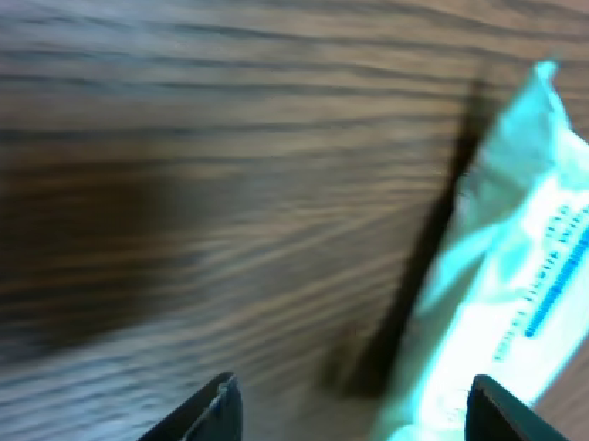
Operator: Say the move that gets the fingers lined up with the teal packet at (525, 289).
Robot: About 4.8 centimeters to the right and 0.3 centimeters up.
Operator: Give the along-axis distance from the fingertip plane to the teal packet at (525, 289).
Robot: Around 3.7 centimeters forward.
